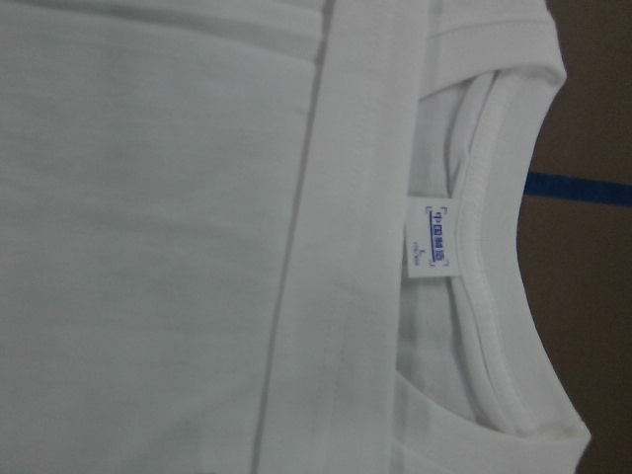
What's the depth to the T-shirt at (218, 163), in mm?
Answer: 156
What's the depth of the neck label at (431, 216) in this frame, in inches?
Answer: 6.8
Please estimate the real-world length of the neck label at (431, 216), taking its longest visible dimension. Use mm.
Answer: 30
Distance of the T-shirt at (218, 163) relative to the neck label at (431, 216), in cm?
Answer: 8.1
